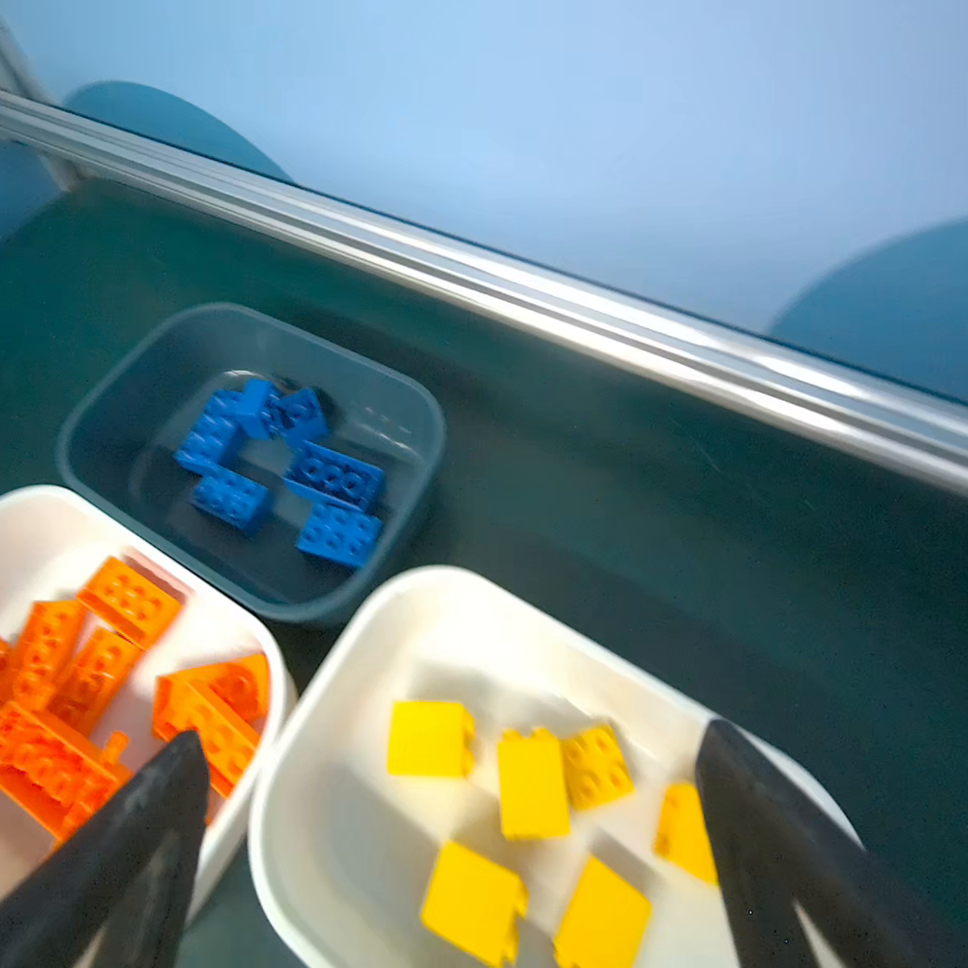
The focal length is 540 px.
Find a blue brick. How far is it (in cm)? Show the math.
Pixel: (326, 475)
Edge pixels: (291, 463), (377, 496)
Apparent span = sqrt((377 - 291)^2 + (496 - 463)^2) = 92 px
Physical span: about 6.8 cm
Distance = focal length * physical span / apparent span = 540 * 6.8 / 92 = 39.9 cm
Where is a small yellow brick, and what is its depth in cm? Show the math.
Pixel: (433, 728)
Edge pixels: (389, 737), (470, 740)
Apparent span = sqrt((470 - 389)^2 + (740 - 737)^2) = 81 px
Physical span: about 4.2 cm
Distance = focal length * physical span / apparent span = 540 * 4.2 / 81 = 28.0 cm
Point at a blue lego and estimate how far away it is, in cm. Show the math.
Pixel: (229, 495)
Edge pixels: (201, 480), (265, 516)
Apparent span = sqrt((265 - 201)^2 + (516 - 480)^2) = 73 px
Physical span: about 5.3 cm
Distance = focal length * physical span / apparent span = 540 * 5.3 / 73 = 39.2 cm
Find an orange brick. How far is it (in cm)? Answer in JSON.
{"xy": [127, 599], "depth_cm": 35.9}
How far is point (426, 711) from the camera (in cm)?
28.7
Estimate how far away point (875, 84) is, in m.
0.25
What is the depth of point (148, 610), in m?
0.35
